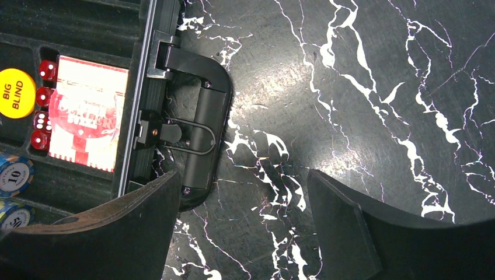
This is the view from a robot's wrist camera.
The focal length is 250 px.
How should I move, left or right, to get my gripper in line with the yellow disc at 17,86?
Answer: Left, judging by the image.
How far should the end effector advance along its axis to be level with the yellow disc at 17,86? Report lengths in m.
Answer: About 0.123 meters.
